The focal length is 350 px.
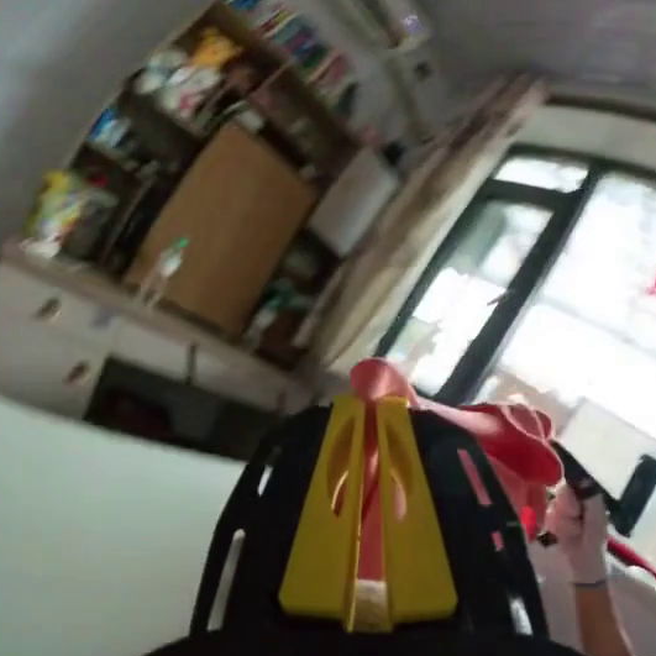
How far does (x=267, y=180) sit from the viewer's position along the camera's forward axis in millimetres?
1359

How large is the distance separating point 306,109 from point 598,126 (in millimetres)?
1430

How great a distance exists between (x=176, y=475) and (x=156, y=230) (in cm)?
99.2

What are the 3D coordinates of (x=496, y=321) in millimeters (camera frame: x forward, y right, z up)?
(1464, 757, 49)

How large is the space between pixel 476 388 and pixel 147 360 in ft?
4.289

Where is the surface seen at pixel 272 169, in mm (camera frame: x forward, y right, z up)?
(1359, -236, 641)

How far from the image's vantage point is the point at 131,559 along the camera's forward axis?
23.5cm

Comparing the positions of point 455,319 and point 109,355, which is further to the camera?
point 455,319

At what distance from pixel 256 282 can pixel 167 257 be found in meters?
0.408

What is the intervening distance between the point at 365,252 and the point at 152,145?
0.976 metres

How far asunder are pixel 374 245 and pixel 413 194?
300 mm

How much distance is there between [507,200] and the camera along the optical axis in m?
1.712

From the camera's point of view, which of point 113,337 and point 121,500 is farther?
point 113,337

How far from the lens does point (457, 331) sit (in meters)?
1.673

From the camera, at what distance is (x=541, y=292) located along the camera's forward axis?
1446 mm

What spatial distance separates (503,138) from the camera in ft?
4.505

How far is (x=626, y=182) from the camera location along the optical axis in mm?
1327

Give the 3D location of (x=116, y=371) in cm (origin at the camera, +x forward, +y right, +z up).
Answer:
(101.6, -68.3, -10.9)

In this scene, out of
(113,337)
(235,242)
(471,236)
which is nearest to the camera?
(113,337)

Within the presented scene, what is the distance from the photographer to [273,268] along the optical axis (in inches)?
58.23

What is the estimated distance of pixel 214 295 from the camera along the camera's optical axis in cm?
133.0

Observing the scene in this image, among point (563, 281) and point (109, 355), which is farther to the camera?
point (563, 281)

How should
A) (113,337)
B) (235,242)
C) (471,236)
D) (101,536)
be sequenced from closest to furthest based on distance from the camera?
(101,536) < (113,337) < (235,242) < (471,236)
